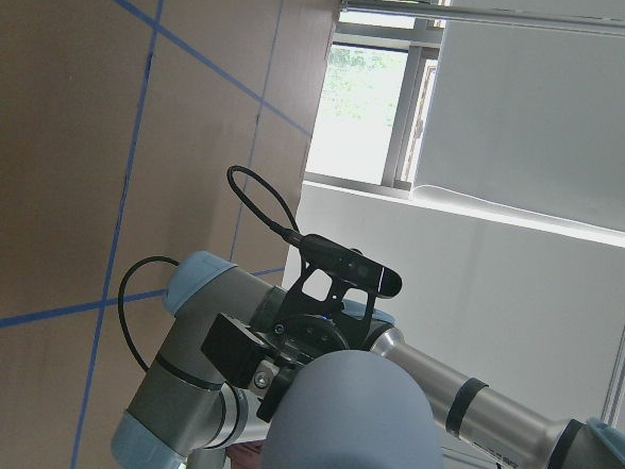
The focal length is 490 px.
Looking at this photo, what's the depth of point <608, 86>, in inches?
87.1 in.
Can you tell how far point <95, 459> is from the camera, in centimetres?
76.9 cm.
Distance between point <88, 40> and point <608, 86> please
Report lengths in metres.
2.320 m.
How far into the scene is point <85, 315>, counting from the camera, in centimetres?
67.4 cm.
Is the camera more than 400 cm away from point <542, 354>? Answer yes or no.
No.
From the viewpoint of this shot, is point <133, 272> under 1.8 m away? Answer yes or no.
Yes.
